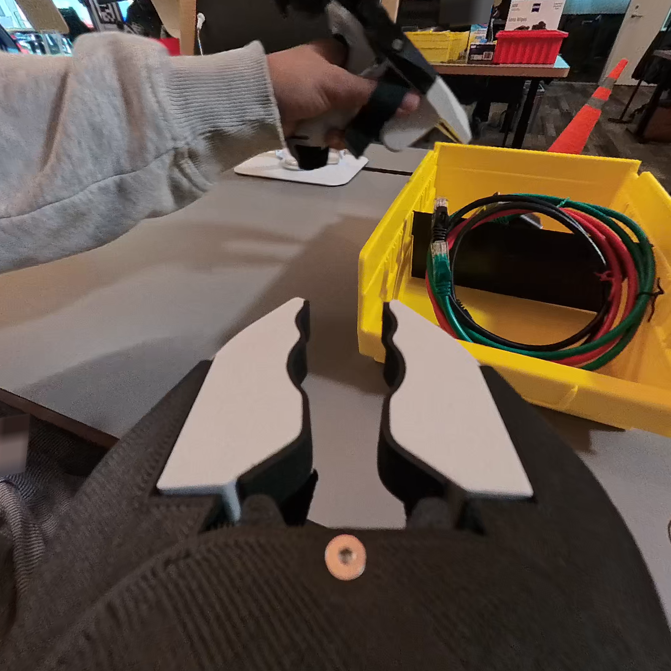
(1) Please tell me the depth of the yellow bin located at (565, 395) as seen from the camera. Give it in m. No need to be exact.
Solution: 0.21 metres
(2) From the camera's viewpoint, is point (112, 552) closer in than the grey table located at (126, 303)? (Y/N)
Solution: Y
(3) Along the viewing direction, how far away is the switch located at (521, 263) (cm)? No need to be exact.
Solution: 31 centimetres
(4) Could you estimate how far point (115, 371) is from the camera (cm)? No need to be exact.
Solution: 29 centimetres
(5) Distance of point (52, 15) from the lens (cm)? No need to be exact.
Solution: 207 centimetres
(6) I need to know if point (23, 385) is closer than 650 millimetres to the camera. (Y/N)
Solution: Y
